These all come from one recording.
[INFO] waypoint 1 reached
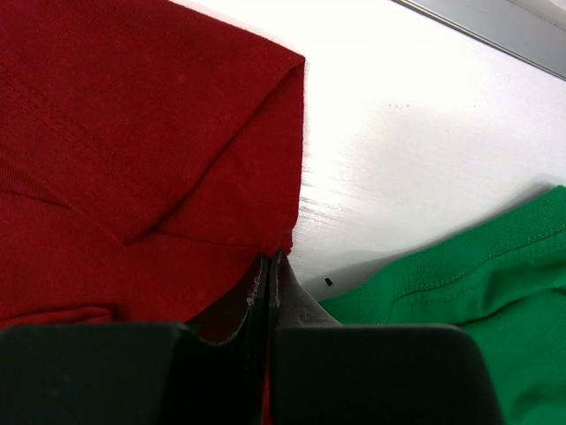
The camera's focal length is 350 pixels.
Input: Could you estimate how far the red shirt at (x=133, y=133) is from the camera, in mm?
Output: 131 millimeters
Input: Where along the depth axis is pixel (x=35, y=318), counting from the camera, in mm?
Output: 135 millimeters
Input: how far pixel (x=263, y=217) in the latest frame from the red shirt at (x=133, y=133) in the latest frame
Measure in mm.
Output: 59 millimeters
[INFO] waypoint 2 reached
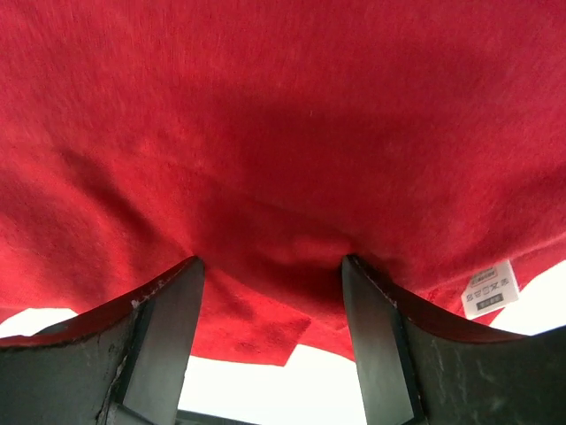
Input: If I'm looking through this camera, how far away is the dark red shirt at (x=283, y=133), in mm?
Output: 114 millimeters
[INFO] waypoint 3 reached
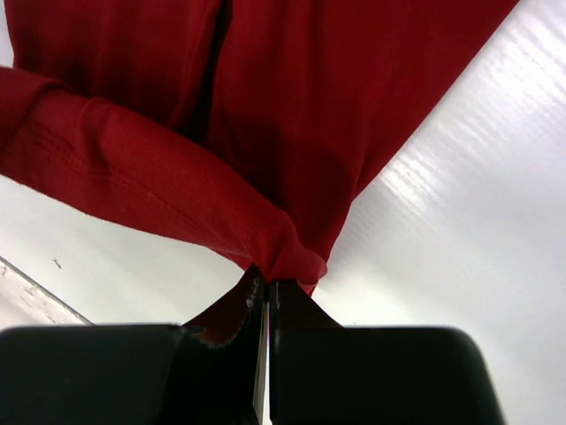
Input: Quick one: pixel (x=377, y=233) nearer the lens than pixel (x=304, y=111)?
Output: No
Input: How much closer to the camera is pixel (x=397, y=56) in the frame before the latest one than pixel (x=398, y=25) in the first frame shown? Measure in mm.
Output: 49 millimeters
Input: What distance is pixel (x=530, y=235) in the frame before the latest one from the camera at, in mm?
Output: 125 millimeters
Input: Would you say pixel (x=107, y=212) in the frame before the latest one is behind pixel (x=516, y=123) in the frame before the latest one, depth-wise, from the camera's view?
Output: Yes
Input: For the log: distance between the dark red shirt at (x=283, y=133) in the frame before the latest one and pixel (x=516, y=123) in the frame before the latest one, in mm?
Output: 70 millimeters
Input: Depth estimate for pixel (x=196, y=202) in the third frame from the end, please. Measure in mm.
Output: 138 millimeters
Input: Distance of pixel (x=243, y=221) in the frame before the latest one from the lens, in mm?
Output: 140 millimeters
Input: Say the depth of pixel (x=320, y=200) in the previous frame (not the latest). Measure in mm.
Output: 127 millimeters
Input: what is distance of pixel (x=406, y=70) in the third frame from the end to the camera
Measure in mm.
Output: 147 millimeters
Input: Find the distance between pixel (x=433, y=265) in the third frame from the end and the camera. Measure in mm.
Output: 158 millimeters
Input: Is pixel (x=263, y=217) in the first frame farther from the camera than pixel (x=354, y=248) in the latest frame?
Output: No
